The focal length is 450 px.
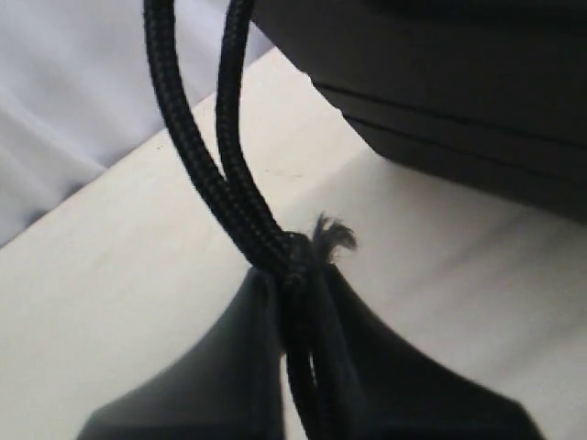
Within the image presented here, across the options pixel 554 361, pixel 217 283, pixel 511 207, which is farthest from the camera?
pixel 217 283

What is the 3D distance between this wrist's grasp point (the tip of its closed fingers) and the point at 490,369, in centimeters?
15.0

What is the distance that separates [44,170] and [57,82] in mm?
96

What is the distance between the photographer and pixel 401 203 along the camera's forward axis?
0.30 metres

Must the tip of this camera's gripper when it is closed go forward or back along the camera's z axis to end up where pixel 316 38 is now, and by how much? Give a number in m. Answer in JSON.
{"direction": "forward", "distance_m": 0.088}

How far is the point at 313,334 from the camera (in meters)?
0.11

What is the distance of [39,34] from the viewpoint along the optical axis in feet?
1.25

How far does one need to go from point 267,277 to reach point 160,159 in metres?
0.39

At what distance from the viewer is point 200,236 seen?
0.37 meters

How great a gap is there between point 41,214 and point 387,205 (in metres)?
0.38

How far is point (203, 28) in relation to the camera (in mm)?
435

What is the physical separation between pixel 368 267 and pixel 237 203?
18.5 cm

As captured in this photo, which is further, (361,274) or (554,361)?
(361,274)

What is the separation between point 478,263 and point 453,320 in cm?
3.6

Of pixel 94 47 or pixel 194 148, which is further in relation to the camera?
pixel 94 47

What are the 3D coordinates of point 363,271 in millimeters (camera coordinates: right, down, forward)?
(46, 46, 286)

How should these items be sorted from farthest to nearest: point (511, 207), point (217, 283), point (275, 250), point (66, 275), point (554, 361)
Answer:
1. point (66, 275)
2. point (217, 283)
3. point (511, 207)
4. point (554, 361)
5. point (275, 250)

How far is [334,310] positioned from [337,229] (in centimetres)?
22.6

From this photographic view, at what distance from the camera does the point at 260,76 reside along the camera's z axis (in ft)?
1.56

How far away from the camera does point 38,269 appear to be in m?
0.45

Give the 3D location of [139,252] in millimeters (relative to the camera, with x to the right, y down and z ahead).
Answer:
(-133, 47, 398)

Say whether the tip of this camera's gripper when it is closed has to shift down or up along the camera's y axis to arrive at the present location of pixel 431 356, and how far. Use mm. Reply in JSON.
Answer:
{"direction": "down", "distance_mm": 50}

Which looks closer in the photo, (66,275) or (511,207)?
(511,207)

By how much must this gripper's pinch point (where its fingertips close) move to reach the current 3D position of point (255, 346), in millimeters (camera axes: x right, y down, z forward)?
(-8, -7, -43)

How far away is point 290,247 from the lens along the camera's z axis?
119 mm

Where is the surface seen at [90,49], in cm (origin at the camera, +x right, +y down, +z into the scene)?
(-17.9, -13.3, 40.6)

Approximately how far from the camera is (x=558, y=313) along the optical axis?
0.22 m
